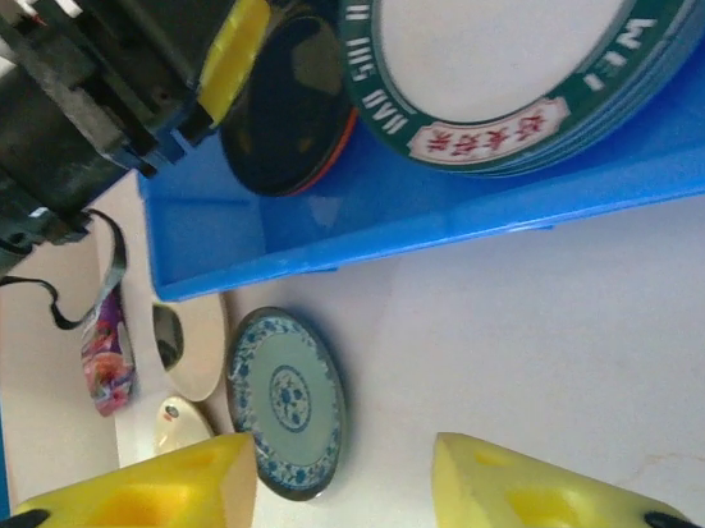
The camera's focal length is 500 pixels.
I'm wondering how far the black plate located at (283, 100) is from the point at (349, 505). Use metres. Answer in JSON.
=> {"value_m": 0.294}
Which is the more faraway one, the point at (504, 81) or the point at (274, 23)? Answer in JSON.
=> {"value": "point at (274, 23)"}
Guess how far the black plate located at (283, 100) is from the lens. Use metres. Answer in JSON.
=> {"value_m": 0.355}
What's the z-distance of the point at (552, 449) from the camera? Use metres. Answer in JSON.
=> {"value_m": 0.251}
